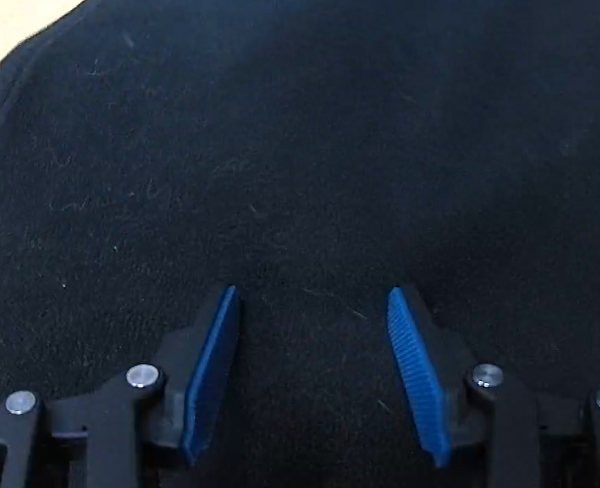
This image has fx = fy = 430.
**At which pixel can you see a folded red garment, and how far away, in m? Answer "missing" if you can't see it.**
missing

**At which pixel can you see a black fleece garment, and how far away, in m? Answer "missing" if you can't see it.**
(329, 128), 0.13 meters

